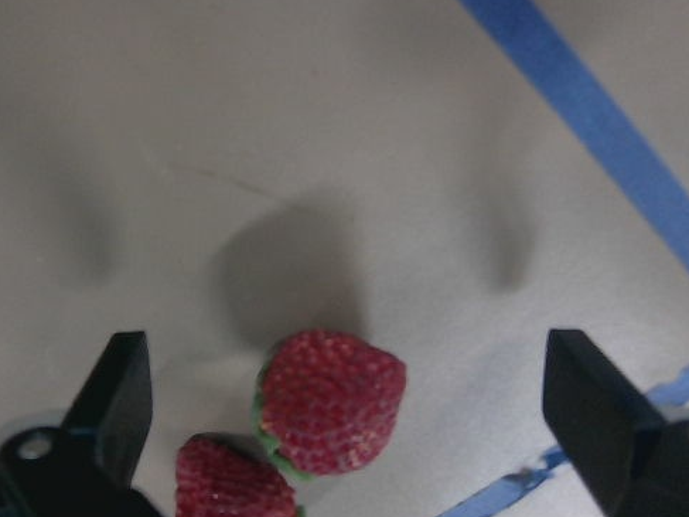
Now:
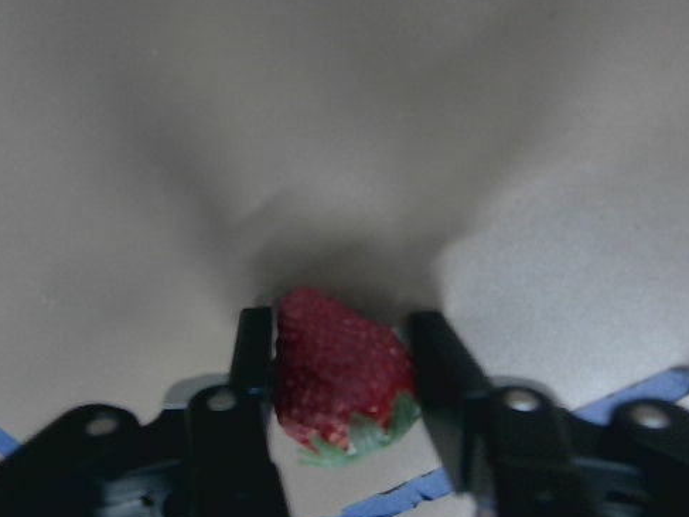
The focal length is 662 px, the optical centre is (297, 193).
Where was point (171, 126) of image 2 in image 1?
[60, 317]
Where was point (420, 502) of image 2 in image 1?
out of view
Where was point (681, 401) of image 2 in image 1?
[518, 503]
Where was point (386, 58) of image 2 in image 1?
[230, 256]
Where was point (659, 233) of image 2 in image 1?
[470, 371]
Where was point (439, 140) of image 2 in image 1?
[282, 314]
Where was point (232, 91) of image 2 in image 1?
[108, 287]
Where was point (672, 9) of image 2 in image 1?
[442, 210]
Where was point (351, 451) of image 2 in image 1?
out of view
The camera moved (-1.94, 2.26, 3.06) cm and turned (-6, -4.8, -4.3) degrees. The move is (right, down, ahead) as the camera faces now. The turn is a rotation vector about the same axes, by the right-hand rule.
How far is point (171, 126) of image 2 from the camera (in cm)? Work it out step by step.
In image 1: (60, 317)
Lens distortion: small
With the camera's turn undone = (60, 317) rotated by (6, 4.8, 4.3) degrees = (118, 229)
Parallax in y = 229 - 126 = 103 px
Pixels from centre = 229 - 193 = 36 px
Depth = (focal length * move down - pixels from centre * move ahead) / parallax = (662 * 2.26 - 36 * 3.06) / 103 = (1496.12 - 110.16) / 103 = 1385.96 / 103 = 13.5 cm
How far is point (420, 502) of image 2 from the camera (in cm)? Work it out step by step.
In image 1: out of view, so can't triangulate
Depth by eye ~ 18.5 cm
